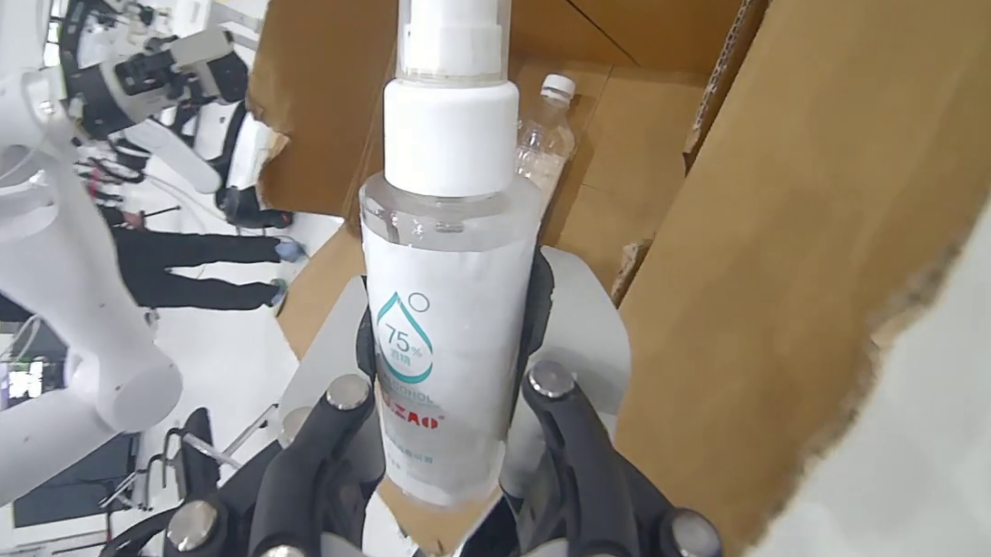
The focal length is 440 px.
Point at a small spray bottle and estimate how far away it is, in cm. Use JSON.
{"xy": [447, 218], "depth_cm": 8.7}
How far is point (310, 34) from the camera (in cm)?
34.4
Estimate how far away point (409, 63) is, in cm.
8.4
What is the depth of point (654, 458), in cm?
15.3
